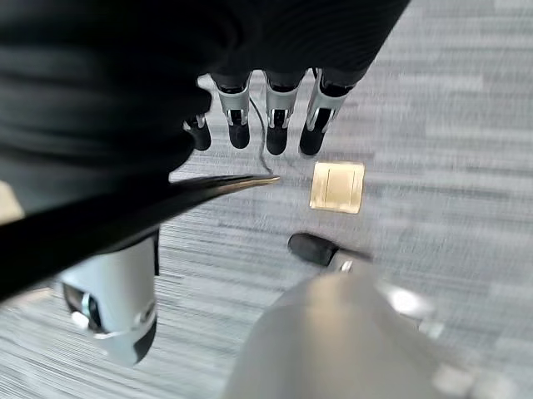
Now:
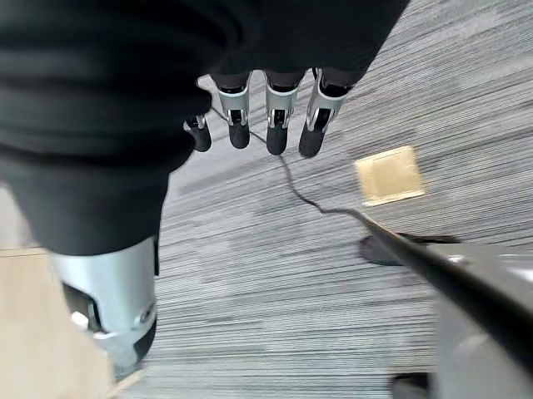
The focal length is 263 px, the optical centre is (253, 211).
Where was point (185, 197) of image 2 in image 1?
hidden
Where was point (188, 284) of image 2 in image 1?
hidden
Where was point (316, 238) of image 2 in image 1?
[257, 220]
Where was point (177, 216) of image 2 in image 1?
hidden
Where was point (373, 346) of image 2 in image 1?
hidden
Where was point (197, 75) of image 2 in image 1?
on the gripper
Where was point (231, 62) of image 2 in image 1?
on the gripper
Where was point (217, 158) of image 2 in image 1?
hidden
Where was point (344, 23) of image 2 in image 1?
on the gripper
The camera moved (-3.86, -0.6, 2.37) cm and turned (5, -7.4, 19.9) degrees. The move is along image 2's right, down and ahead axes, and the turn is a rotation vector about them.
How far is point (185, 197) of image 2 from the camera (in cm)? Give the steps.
Same point in image 1: hidden, so can't triangulate
Depth ≈ 81.8 cm
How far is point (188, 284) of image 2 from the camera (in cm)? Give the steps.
Same point in image 1: hidden, so can't triangulate
Depth ≈ 80.0 cm
